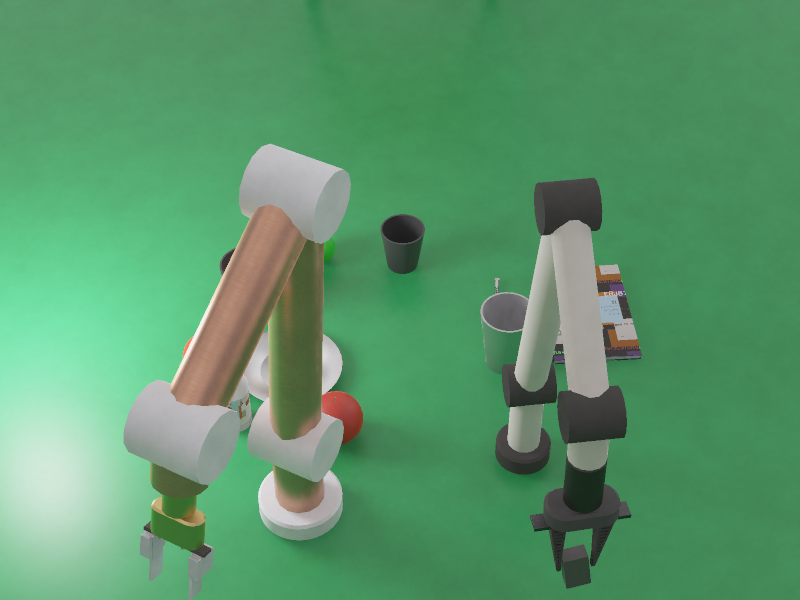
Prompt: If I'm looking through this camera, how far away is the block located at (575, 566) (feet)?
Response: Its depth is about 6.2 feet.

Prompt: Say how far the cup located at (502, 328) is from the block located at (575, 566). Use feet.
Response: 1.8 feet

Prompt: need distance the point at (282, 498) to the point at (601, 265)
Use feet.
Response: Best guess: 2.4 feet.

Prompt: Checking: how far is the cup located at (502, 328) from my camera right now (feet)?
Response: It's about 7.7 feet away.

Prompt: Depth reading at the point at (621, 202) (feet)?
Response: Estimated at 8.6 feet.

